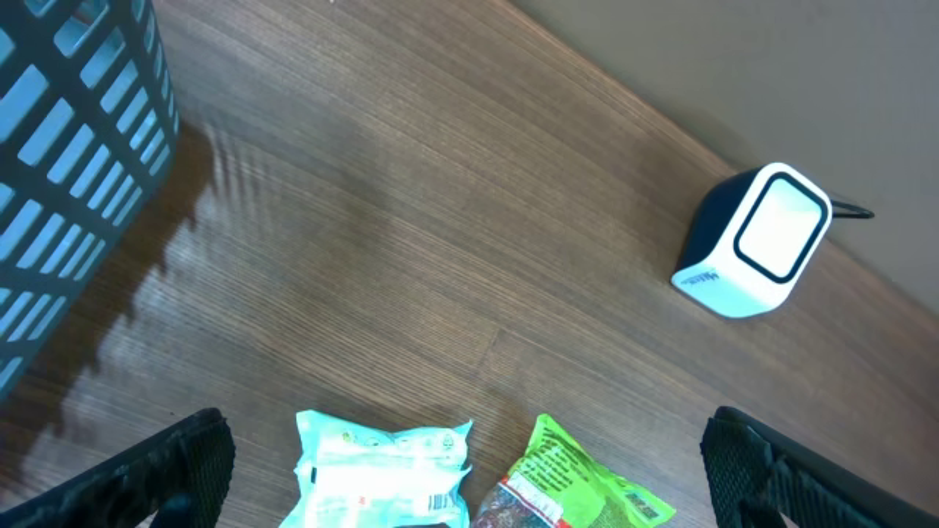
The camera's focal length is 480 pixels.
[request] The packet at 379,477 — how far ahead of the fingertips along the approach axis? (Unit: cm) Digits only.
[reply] 14.8
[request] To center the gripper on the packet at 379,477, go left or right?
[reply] left
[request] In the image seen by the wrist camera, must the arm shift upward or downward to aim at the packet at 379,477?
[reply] down
